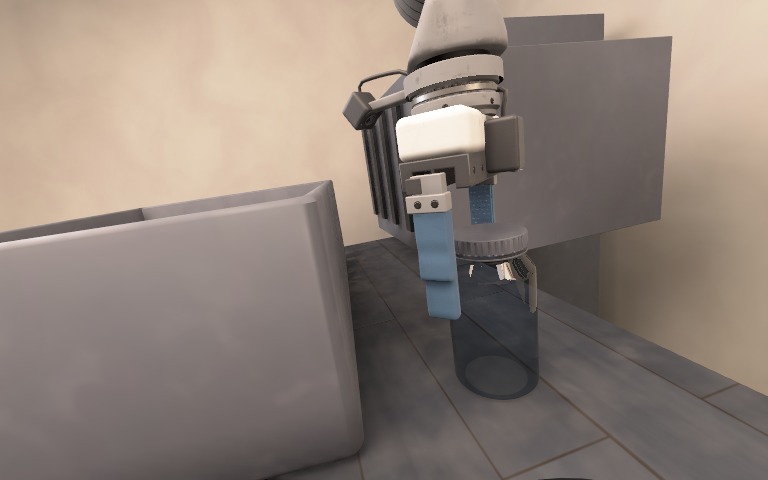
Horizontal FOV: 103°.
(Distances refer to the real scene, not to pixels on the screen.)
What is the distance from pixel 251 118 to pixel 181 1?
562 millimetres

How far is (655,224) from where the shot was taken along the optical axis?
3.395 ft

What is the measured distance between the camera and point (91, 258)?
6.22 inches

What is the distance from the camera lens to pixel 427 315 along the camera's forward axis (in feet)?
1.28

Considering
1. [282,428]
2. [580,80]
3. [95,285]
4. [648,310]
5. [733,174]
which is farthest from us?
[648,310]

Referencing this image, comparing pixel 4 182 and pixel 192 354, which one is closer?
pixel 192 354

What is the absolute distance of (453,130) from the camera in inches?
7.00

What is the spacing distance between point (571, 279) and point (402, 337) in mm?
1037

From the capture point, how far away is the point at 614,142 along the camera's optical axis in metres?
0.58

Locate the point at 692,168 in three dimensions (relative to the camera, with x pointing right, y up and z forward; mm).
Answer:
(914, 212, 907)

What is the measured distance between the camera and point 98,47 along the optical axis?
53.86 inches

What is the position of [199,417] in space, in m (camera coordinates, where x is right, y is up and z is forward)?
(-0.111, -0.107, 0.185)

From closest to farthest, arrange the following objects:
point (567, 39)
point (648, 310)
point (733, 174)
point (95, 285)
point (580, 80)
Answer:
point (95, 285)
point (580, 80)
point (733, 174)
point (567, 39)
point (648, 310)

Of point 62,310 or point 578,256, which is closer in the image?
point 62,310

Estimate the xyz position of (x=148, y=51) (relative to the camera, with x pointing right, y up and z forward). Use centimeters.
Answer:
(-108.8, 87.1, 141.5)

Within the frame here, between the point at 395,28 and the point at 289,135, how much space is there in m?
0.82

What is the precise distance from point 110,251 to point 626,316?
5.045ft

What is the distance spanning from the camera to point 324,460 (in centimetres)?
20.4

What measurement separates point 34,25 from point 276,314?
2.05m

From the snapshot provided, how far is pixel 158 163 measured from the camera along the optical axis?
59.34 inches

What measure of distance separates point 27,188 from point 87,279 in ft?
6.37

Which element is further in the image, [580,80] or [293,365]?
[580,80]

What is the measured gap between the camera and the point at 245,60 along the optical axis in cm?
151.7
